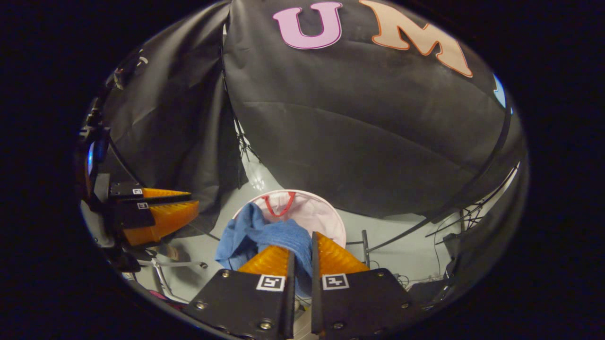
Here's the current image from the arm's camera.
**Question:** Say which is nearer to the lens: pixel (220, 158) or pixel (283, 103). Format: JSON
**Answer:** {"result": "pixel (283, 103)"}

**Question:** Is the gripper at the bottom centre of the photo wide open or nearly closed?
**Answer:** Nearly closed

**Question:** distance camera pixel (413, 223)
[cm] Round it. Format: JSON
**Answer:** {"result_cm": 67}

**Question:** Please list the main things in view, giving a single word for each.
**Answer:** Gripper, cloth, basket, curtain, letters, floor

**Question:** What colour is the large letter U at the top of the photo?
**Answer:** Pink or light purple

